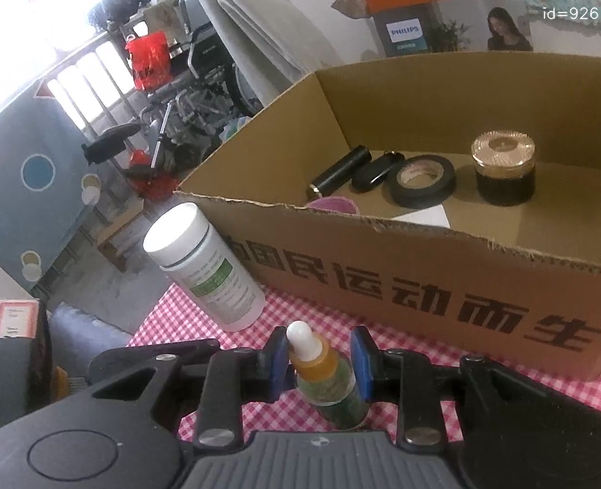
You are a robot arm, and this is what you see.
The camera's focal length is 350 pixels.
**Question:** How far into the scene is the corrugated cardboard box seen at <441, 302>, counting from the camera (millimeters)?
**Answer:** 165mm

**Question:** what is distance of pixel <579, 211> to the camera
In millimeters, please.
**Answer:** 215mm

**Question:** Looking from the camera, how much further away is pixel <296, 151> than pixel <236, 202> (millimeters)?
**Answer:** 140mm

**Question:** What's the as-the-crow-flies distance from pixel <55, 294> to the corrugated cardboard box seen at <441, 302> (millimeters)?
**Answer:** 2138mm

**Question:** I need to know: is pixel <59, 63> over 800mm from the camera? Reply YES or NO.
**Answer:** YES

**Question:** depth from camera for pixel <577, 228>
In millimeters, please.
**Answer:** 207mm

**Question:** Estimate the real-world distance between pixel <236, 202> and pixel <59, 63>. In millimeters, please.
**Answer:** 2157mm

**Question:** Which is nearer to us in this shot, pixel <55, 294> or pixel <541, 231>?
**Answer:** Pixel <541, 231>

